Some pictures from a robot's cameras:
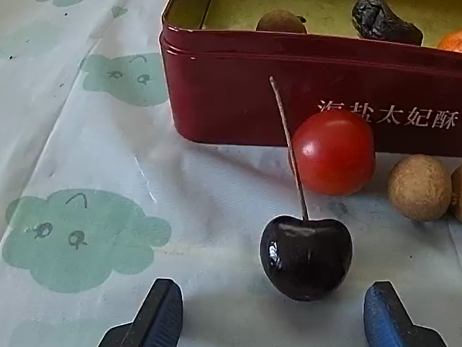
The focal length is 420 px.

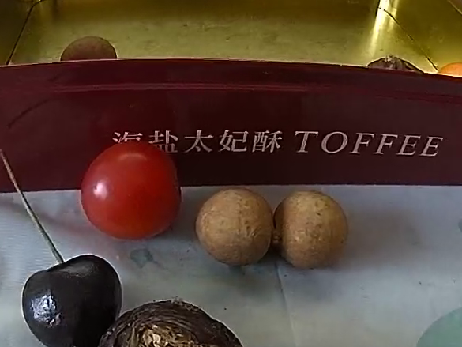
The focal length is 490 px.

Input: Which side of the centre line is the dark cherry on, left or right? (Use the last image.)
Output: left
